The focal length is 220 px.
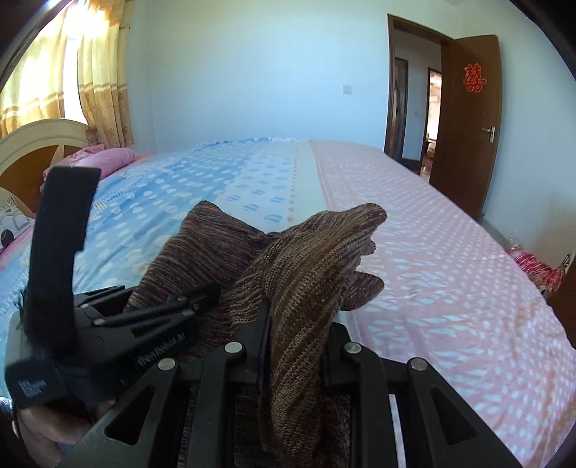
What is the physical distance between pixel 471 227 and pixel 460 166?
2002 millimetres

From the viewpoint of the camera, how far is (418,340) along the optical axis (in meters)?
0.16

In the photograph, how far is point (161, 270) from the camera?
0.13m

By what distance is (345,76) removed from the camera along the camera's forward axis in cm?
151.1

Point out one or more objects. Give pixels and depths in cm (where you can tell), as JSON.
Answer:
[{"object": "pink pillow", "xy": [104, 158]}, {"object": "bed", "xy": [449, 270], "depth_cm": 23.0}]

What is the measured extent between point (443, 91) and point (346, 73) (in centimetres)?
119.3

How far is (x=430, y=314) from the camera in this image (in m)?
0.18

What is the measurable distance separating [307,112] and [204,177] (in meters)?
1.62

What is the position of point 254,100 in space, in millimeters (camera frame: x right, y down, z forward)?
(-319, -1327, 1666)

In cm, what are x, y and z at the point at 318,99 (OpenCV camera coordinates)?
(25.8, -133.6, 165.4)

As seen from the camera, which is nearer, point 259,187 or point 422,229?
point 422,229

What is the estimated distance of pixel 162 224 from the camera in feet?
1.10

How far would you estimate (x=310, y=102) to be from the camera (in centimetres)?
167.6

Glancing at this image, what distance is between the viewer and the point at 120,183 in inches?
23.67

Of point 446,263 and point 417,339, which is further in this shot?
point 446,263

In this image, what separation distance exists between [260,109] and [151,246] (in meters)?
1.89

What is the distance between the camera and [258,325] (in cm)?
9.1

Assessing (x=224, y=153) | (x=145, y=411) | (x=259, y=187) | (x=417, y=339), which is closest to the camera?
(x=145, y=411)
